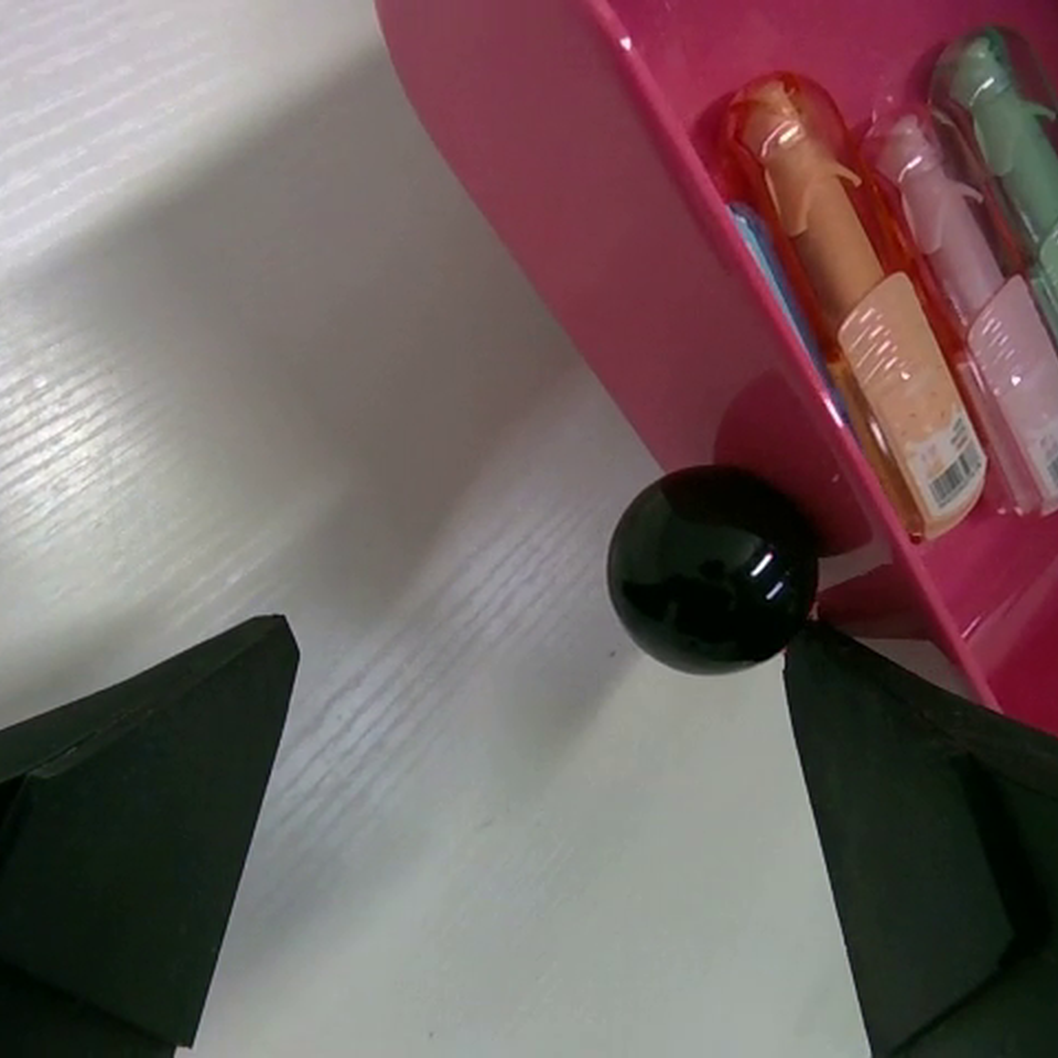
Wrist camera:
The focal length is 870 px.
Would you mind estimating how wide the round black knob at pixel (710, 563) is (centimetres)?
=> 2.7 cm
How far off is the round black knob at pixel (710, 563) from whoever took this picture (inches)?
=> 4.2 in
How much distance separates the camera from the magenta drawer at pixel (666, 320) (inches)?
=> 4.3 in
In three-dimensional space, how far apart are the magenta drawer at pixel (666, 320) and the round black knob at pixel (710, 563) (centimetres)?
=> 3.1 cm
